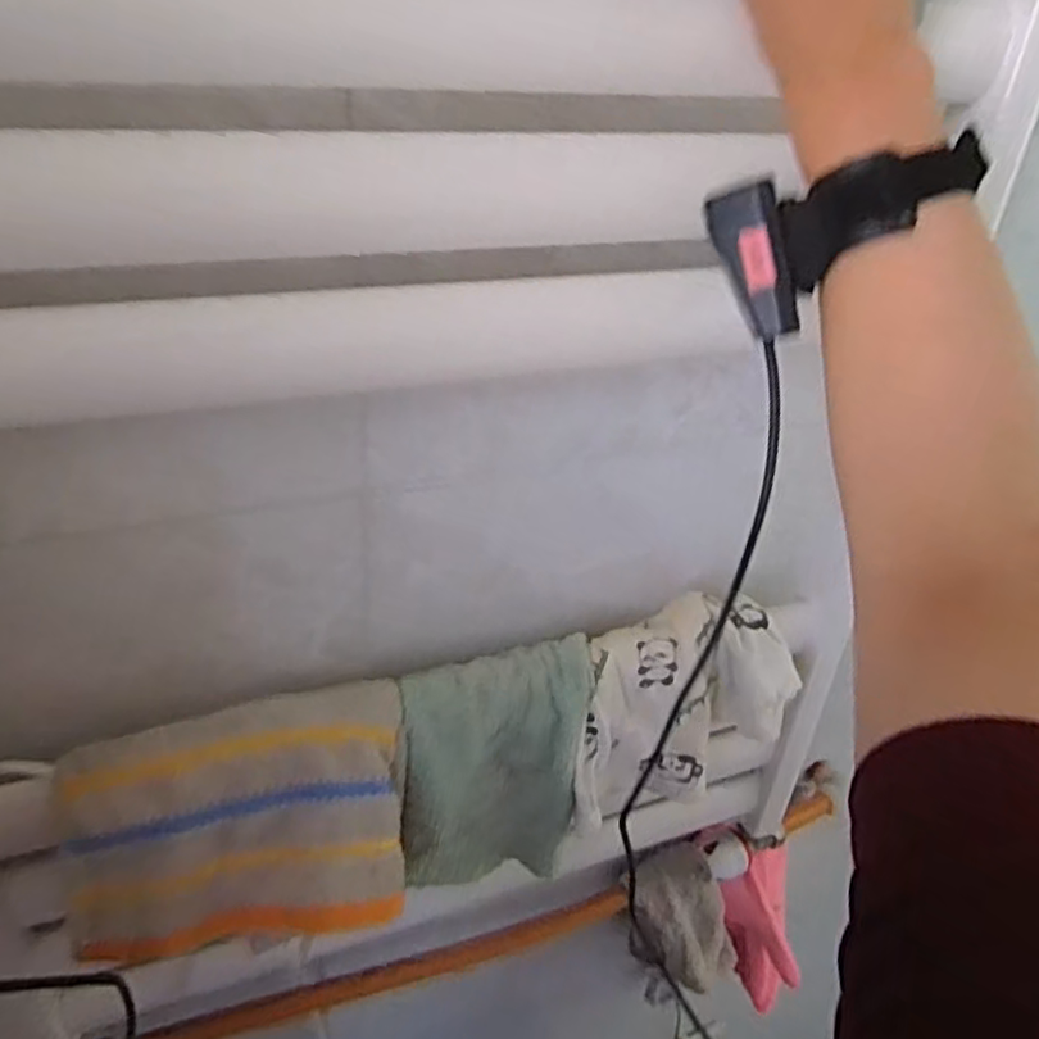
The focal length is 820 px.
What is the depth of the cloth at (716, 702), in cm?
58.4
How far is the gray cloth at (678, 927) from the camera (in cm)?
77.3
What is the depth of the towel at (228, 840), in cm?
47.1
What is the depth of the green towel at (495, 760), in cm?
55.8
